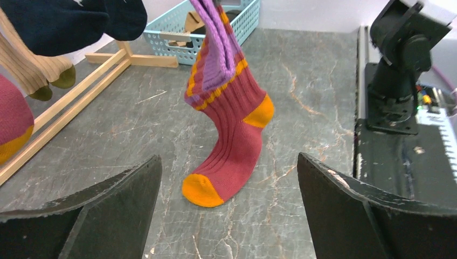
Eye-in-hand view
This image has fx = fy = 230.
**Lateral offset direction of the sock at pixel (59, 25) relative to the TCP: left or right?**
left

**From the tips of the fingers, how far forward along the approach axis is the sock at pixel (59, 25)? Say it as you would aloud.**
five inches

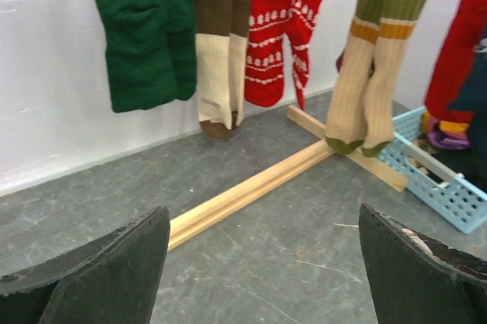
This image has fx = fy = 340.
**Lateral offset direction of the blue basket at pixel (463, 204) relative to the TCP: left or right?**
right

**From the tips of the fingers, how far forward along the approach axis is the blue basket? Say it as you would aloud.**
seven inches

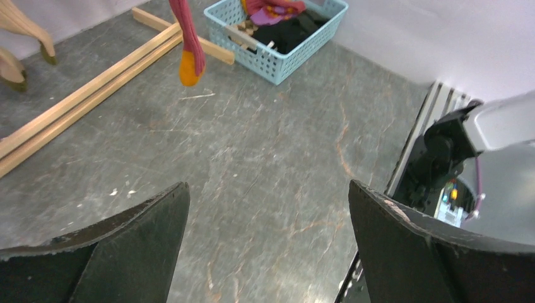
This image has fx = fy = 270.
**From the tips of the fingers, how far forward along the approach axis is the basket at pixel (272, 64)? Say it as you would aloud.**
sixteen inches

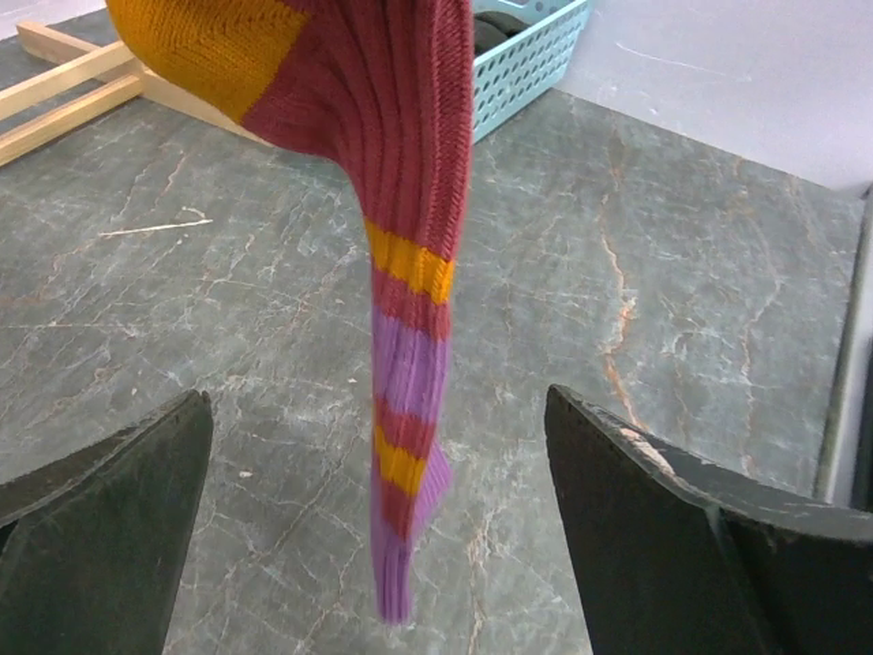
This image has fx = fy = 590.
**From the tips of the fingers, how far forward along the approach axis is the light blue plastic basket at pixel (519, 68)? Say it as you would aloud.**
fourteen inches

